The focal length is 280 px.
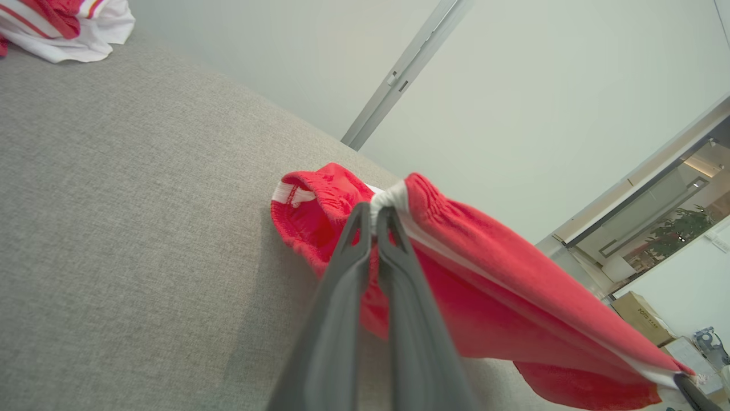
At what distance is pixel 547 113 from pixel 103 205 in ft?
3.573

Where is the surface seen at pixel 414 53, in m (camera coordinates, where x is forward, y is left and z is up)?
(0.737, -0.134, 0.380)

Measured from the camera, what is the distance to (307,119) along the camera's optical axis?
802 mm

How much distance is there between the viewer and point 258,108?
15.48 inches

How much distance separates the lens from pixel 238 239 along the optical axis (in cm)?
21.7

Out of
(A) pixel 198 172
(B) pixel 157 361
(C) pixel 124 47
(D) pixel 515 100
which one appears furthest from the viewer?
(D) pixel 515 100

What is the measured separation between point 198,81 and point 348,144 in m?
0.547

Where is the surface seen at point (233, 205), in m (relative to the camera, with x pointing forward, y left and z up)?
(0.235, 0.111, -0.008)

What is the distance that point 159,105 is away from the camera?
26.4 centimetres

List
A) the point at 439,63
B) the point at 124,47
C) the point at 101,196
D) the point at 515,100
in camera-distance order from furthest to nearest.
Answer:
the point at 515,100 > the point at 439,63 > the point at 124,47 > the point at 101,196

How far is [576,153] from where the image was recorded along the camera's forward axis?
100.6cm

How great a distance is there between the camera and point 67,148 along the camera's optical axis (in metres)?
0.182

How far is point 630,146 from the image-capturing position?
1.015 metres

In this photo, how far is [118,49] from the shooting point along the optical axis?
0.293 meters

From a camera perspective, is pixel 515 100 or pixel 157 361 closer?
pixel 157 361

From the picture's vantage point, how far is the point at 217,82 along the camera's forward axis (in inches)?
14.88

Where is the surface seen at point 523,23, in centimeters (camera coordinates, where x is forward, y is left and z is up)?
(73.1, -42.6, 46.3)

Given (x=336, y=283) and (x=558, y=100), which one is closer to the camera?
(x=336, y=283)

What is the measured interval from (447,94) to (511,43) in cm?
21.1

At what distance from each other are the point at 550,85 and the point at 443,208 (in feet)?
3.195

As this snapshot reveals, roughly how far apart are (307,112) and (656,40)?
3.515 feet

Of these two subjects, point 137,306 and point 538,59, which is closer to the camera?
point 137,306

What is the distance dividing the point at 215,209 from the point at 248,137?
124 mm
